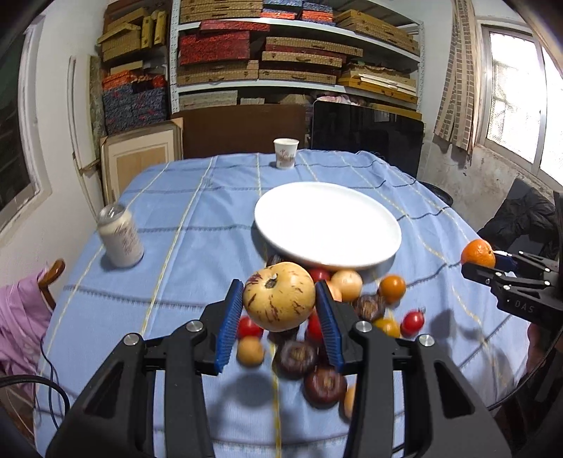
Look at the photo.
Can you measure the dark screen seen at (365,136) to pixel (413,93) in feet? -> 2.1 feet
In this image, which is closer: the drink can seen at (121,236) or pixel (444,160)? -> The drink can seen at (121,236)
Check whether the distance from the camera to the dark screen seen at (365,136) exceeds 9 feet. Return a boolean. -> False
Of pixel (244,143) and pixel (315,163), which one is farther from the camera? -> Pixel (244,143)
Measure the straight-line distance from pixel (244,143) to the drink can seen at (121,236). (Unit: feet) -> 4.0 feet
Give me the depth of pixel (281,108). (Unit: feet) -> 4.1 feet
What's farther from the viewpoint: pixel (141,189) or pixel (451,260)? -> Pixel (141,189)
For this image, determine the depth of pixel (413,93). (Unit: feet) -> 4.0 feet
